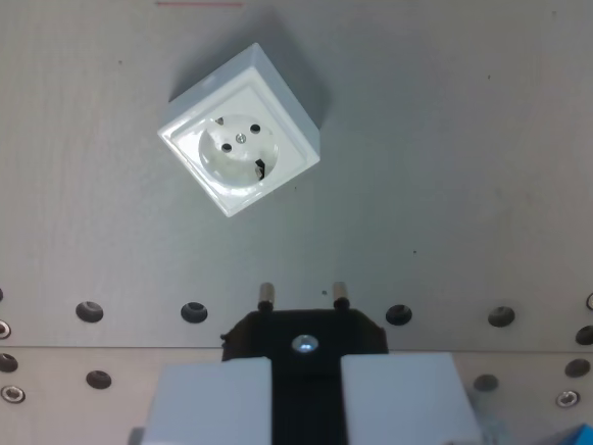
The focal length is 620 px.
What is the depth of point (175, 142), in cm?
31.0
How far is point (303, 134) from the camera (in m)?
0.315
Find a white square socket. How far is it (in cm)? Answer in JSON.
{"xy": [240, 131], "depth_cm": 32.5}
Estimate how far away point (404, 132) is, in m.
0.365
